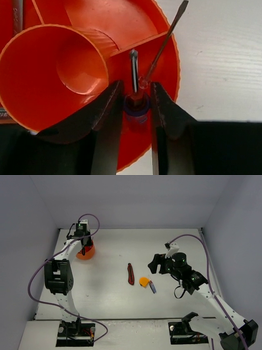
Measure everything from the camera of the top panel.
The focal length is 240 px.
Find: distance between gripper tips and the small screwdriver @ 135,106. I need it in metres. 0.013
